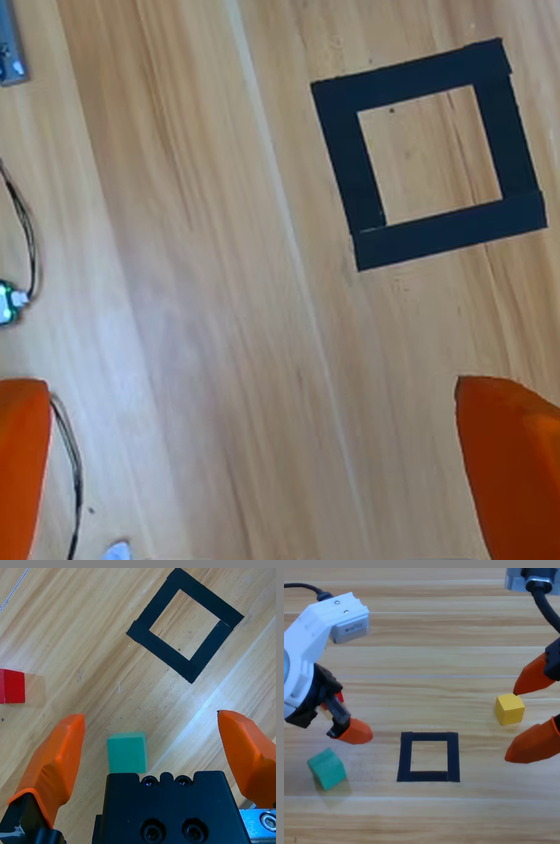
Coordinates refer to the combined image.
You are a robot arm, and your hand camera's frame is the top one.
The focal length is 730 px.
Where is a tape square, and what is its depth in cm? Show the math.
Pixel: (447, 230)
Endpoints: (336, 178), (525, 132)
Span in the image = √((525 − 336)² + (178 − 132)²) = 195 px
True span ≈ 10.2 cm
Depth = focal length × true span ÷ span in the image = 730 × 10.2 ÷ 195 = 38.2 cm
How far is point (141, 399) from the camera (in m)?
0.380
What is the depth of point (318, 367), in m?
0.379
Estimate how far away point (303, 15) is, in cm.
37.8
